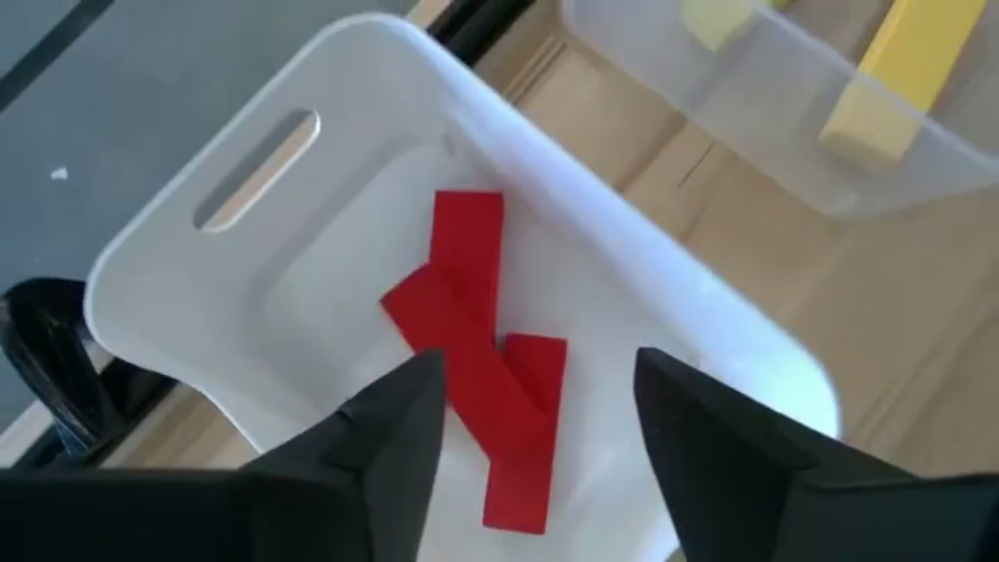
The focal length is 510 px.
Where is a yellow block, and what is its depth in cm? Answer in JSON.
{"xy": [871, 130], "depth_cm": 16.1}
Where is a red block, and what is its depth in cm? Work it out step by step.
Pixel: (501, 414)
Endpoints: (403, 281), (524, 446)
Size in the image = √((524 − 403)² + (446 − 281)²) = 205 px
Actual size ≈ 7.8 cm
Distance from the camera = focal length × actual size / size in the image = 510 × 7.8 / 205 = 19.4 cm
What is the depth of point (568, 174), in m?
0.155
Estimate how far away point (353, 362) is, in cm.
22.6
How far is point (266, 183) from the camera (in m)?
0.200
